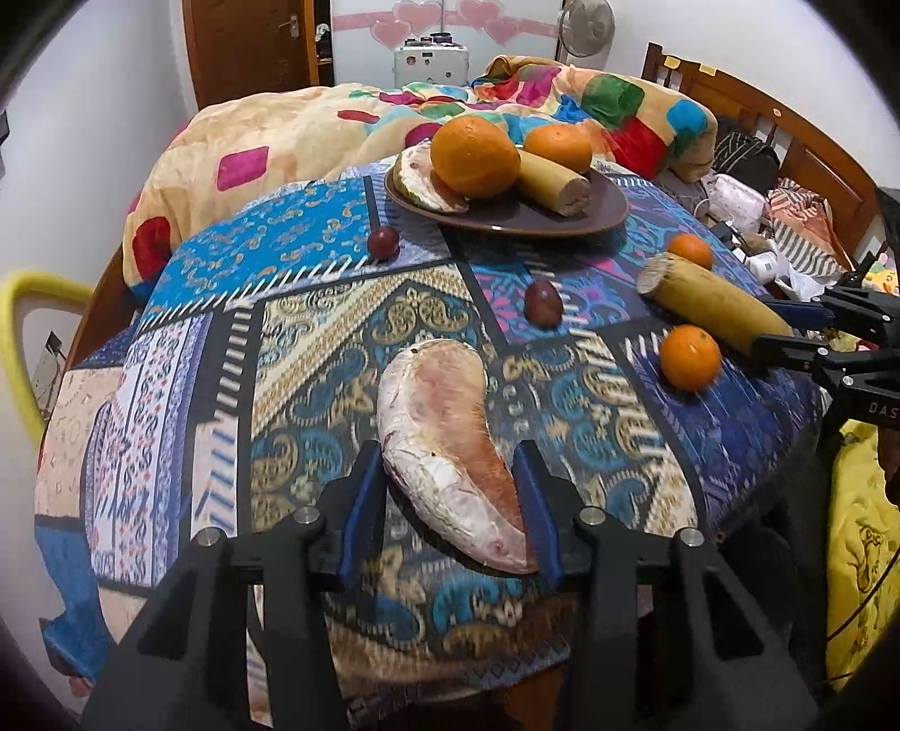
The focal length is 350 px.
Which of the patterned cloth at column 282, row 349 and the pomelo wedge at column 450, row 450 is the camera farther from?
the patterned cloth

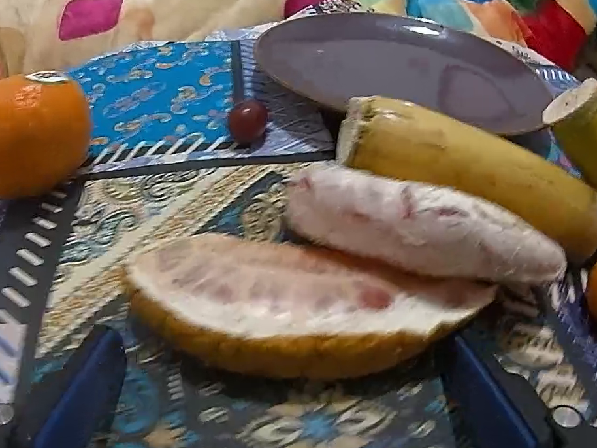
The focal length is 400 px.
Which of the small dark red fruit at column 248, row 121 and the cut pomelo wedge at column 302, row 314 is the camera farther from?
the small dark red fruit

